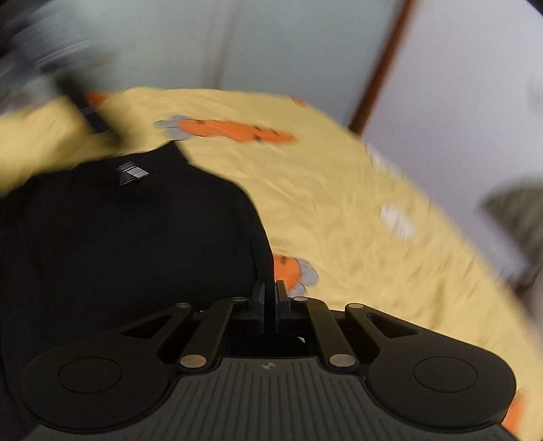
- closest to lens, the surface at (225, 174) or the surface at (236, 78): the surface at (225, 174)
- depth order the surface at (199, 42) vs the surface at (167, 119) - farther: the surface at (199, 42)
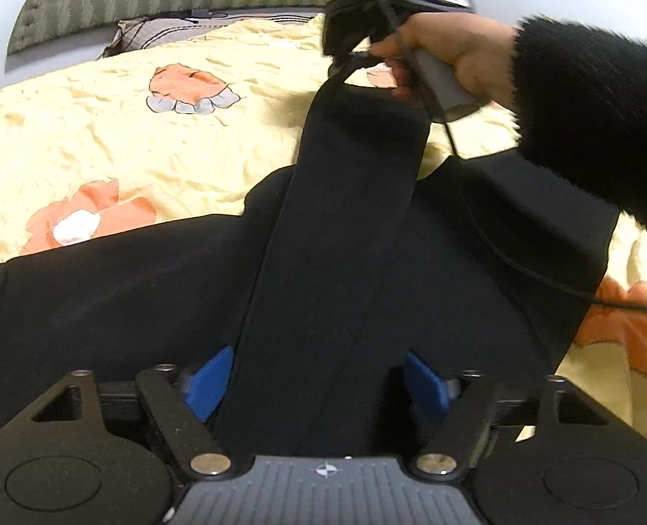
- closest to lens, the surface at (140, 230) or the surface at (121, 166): the surface at (140, 230)
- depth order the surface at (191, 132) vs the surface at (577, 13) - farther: the surface at (577, 13)
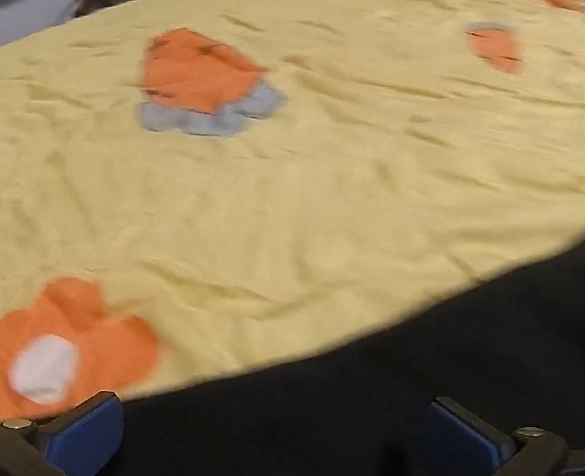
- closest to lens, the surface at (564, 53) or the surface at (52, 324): the surface at (52, 324)
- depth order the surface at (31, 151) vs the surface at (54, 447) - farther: the surface at (31, 151)
